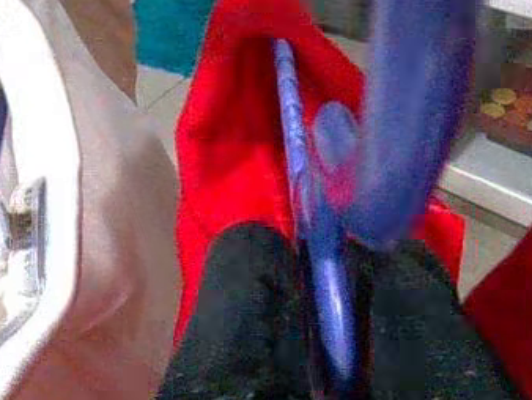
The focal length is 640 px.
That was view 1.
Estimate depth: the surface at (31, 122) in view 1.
231 mm.
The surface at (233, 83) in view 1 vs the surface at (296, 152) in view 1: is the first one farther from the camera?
Yes.
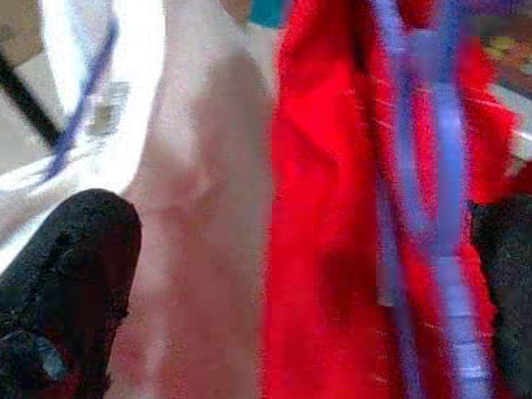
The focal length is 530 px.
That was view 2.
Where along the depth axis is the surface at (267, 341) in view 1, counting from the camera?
66 mm.
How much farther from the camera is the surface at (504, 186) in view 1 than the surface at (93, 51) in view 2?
737 mm.
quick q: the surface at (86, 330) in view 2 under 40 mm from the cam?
No.
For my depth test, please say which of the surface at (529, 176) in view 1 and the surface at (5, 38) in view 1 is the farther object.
The surface at (529, 176) in view 1.
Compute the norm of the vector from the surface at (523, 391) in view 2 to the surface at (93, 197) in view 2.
76 mm.
